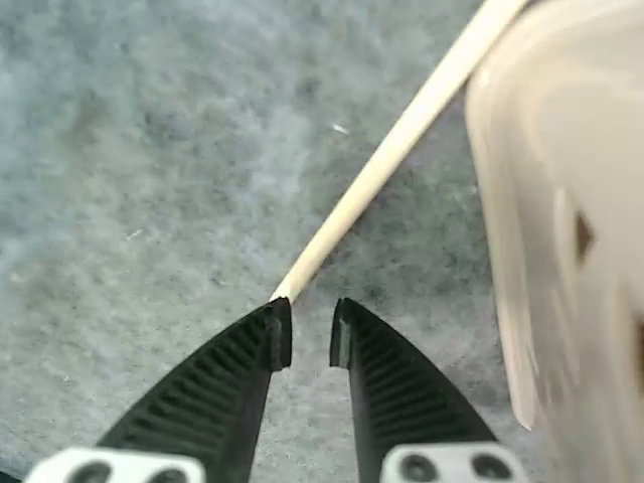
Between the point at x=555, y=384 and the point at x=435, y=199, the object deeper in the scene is the point at x=555, y=384.
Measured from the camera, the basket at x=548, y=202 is 0.106 m away.
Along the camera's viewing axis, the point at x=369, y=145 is 0.103 m out.
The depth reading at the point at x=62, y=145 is 0.108 m.
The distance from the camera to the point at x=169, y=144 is 0.106 m.
